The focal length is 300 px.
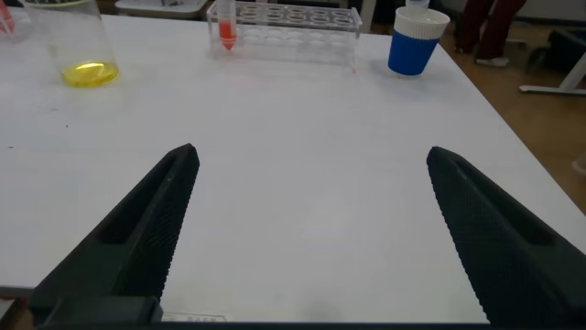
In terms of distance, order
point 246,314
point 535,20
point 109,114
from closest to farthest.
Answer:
point 246,314, point 109,114, point 535,20

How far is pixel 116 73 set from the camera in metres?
0.44

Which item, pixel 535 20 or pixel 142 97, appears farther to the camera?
pixel 535 20

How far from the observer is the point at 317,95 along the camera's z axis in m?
0.44

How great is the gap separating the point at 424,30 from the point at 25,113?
21.32 inches

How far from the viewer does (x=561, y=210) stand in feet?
0.99

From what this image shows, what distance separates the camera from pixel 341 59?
513mm

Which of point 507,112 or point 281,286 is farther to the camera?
point 507,112

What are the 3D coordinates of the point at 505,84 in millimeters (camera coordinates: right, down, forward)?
(1544, -597, 2107)

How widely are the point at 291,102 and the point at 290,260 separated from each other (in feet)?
0.79

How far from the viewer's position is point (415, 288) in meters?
0.23

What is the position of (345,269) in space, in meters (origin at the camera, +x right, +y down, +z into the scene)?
(0.045, 0.083, 0.243)

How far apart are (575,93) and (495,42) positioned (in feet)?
2.04

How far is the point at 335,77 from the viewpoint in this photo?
48.0 cm

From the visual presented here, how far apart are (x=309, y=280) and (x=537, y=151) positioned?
1847 millimetres

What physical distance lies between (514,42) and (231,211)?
3.48 metres

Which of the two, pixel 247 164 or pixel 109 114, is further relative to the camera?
pixel 109 114

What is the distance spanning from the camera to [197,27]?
0.60 m

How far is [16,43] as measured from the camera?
0.50 meters

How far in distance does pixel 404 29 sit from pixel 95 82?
0.45 m

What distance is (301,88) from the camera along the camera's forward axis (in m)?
0.45

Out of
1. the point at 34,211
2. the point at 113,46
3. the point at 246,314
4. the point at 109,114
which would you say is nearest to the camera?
the point at 246,314

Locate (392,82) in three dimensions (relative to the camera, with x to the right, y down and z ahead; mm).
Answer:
(164, -137, 477)
